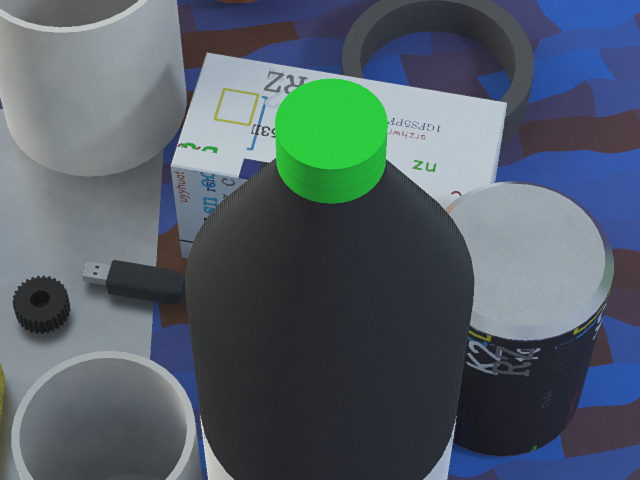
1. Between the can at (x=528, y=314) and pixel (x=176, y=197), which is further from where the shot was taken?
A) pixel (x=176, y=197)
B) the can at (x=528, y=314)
A) pixel (x=176, y=197)
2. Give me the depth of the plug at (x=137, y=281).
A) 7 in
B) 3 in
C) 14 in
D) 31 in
D) 31 in
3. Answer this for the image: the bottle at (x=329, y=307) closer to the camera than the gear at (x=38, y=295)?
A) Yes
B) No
A) Yes
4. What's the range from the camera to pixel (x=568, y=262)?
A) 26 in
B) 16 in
A) 26 in
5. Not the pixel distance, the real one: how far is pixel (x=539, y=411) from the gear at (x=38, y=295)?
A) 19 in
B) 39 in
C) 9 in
C) 9 in
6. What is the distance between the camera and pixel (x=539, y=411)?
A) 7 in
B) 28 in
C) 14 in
B) 28 in
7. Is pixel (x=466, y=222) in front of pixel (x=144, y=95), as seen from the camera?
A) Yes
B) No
A) Yes
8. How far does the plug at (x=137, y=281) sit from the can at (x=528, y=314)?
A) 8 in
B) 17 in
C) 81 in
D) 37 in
A) 8 in
